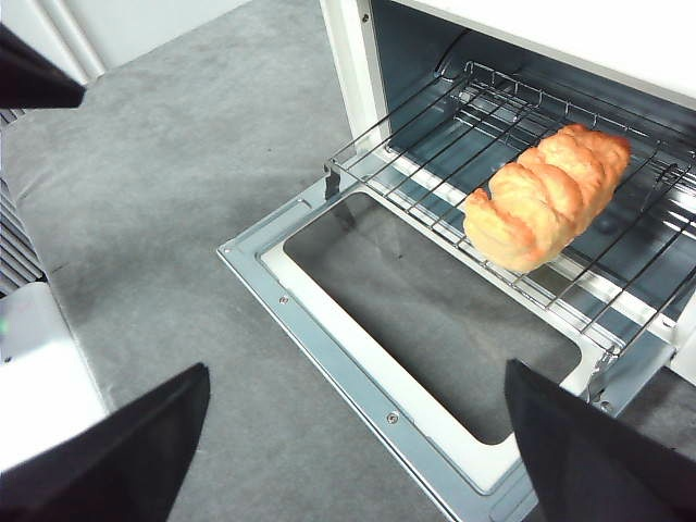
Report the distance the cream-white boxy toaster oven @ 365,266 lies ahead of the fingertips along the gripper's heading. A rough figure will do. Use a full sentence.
Counting only the direction the gripper points, the cream-white boxy toaster oven @ 365,266 is ahead of the jaw tips by 29 centimetres.

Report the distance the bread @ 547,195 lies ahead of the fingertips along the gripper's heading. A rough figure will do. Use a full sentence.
Counting only the direction the gripper points, the bread @ 547,195 is ahead of the jaw tips by 16 centimetres.

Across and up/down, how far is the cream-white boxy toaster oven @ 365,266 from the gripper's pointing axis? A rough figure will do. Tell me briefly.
It's 1 centimetre right and 9 centimetres down.

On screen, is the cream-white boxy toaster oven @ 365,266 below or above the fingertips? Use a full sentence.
In the photo, the cream-white boxy toaster oven @ 365,266 is above the fingertips.

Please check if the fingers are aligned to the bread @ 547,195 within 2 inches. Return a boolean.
false

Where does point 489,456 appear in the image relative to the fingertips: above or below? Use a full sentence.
In the image, point 489,456 is below the fingertips.

